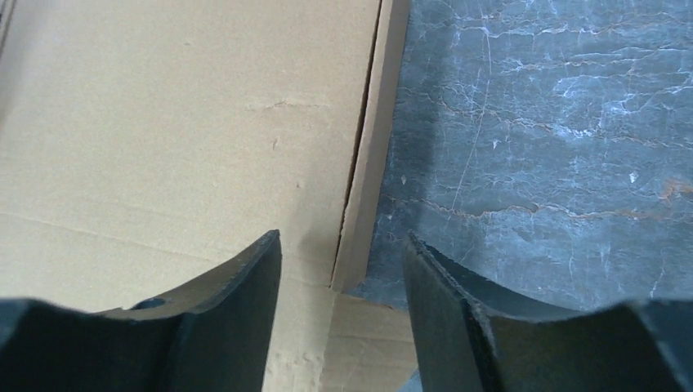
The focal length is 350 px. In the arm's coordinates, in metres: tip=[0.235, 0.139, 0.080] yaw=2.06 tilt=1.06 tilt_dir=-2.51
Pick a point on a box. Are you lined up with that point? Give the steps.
Box: at (195, 112)
Going straight down, the gripper lands at: (346, 237)
Offset right in the image ≈ -0.082 m
Offset up in the image ≈ 0.067 m
Image right, in the arm's axes = (cos(yaw), sin(yaw)) = (cos(2.06), sin(2.06)) = (-0.470, 0.883)
Image up, in the arm's axes = (-sin(yaw), cos(yaw)) = (-0.883, -0.470)
Move = offset right × image right + offset up × image up = -0.082 × (-0.470, 0.883) + 0.067 × (-0.883, -0.470) = (-0.021, -0.104) m
Target = tip + move = (0.235, 0.139) + (-0.021, -0.104) = (0.214, 0.035) m
Length of the move = √((-0.021)² + (-0.104)²) = 0.106 m
Lined up (within 0.02 m)? 0.106 ≥ 0.02, so no
